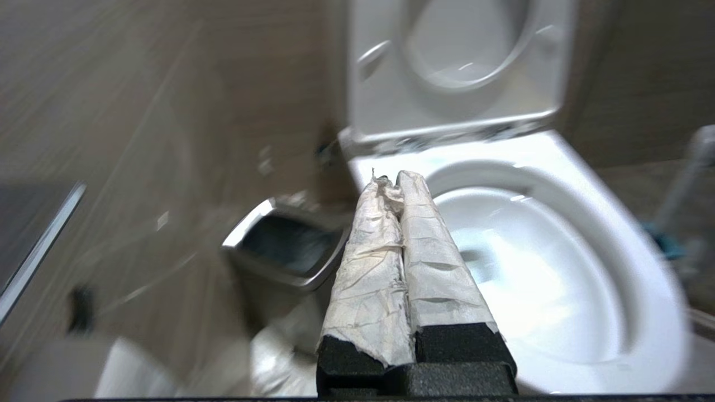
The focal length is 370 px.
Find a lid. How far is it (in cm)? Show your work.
Location: (458, 68)
Opposite edges: (348, 72), (566, 72)
Size in the image = 566 − 348 = 218 px
Real size ≈ 39.2 cm
Distance from the camera = focal length × real size / size in the image = 370 × 39.2 / 218 = 66.5 cm
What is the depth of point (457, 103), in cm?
64.6
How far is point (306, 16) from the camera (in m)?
0.829
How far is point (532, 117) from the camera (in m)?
0.685
